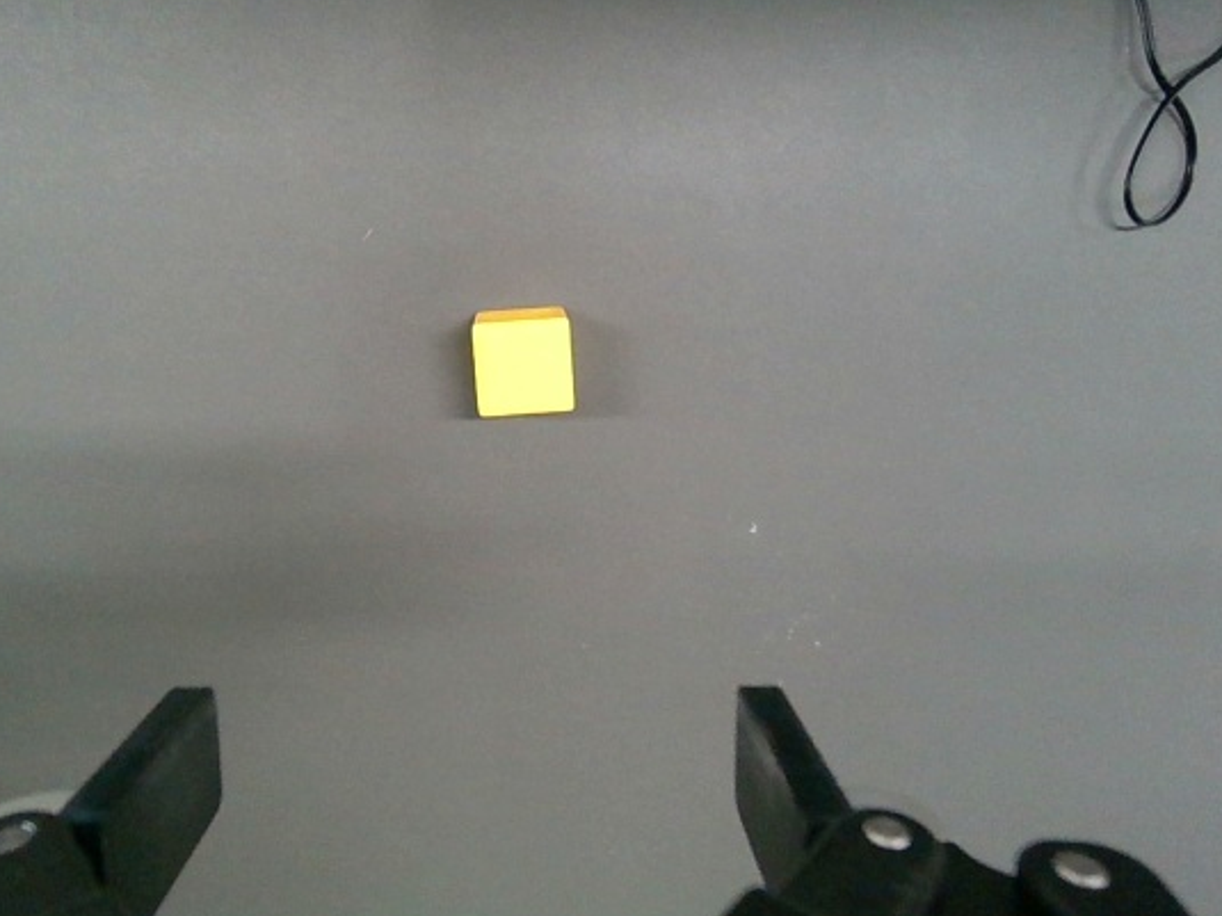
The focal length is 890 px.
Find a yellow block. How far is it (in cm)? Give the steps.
Location: (519, 346)
Opposite edges: (519, 308), (527, 413)
Size in pixels = √((527 − 519)² + (413 − 308)²) = 105 px
True size ≈ 5.6 cm
Depth = focal length × true size ÷ size in pixels = 890 × 5.6 ÷ 105 = 47.5 cm
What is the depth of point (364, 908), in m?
0.586
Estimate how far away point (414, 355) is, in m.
0.509
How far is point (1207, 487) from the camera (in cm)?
53.4
